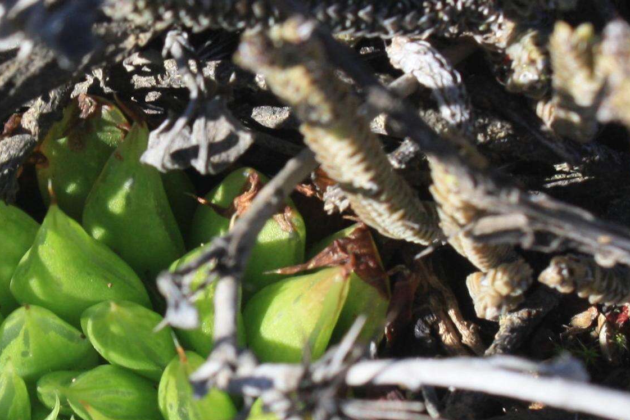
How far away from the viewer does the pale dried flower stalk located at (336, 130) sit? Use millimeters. 123 mm or so.
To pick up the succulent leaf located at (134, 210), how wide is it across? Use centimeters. Around 1 cm, I'd say.
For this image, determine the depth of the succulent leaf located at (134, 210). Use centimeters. Maybe 16 cm.
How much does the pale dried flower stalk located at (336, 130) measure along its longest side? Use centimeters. Approximately 3 cm.
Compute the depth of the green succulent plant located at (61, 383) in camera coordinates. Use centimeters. 15 cm.
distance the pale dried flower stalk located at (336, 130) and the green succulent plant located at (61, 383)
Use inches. Just about 2 in.
